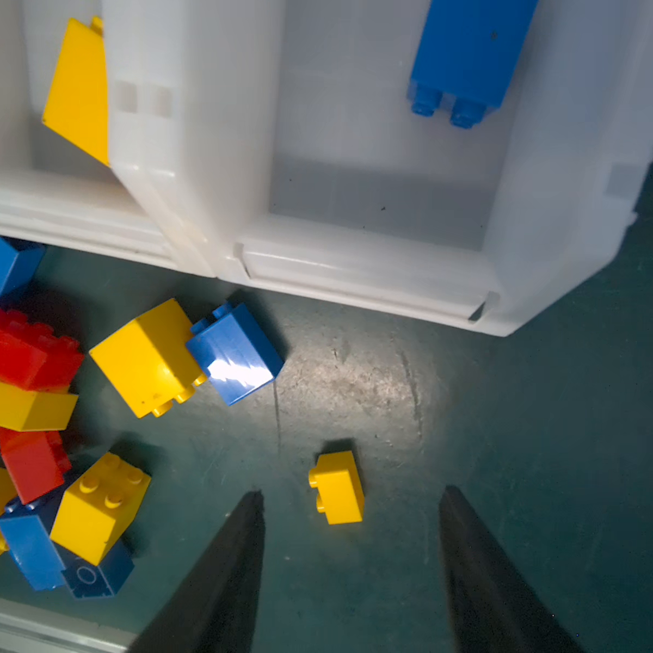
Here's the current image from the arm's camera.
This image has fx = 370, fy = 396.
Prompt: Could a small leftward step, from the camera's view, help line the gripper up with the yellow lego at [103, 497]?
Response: yes

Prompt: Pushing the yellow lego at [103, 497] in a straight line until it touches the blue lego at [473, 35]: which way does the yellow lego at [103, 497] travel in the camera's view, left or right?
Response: right

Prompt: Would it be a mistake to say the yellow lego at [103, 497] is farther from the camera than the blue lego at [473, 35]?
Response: no

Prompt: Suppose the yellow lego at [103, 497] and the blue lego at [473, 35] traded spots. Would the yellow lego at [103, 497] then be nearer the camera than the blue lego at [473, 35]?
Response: yes

